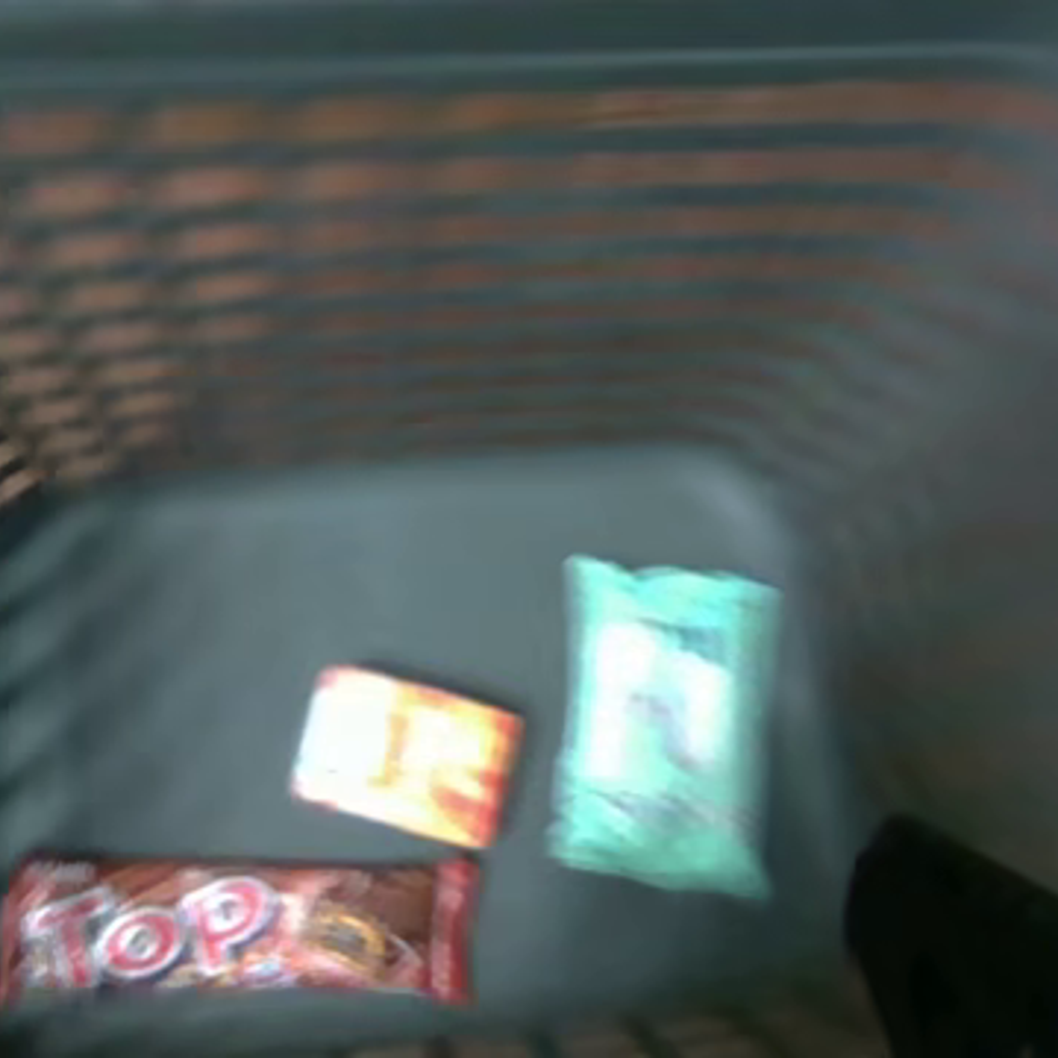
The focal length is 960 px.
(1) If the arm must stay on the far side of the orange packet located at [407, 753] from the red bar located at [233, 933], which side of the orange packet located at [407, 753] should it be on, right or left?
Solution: right
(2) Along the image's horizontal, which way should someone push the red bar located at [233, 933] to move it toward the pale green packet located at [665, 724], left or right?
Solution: right
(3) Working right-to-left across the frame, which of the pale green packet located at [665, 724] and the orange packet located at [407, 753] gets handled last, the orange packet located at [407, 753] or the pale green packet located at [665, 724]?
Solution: the orange packet
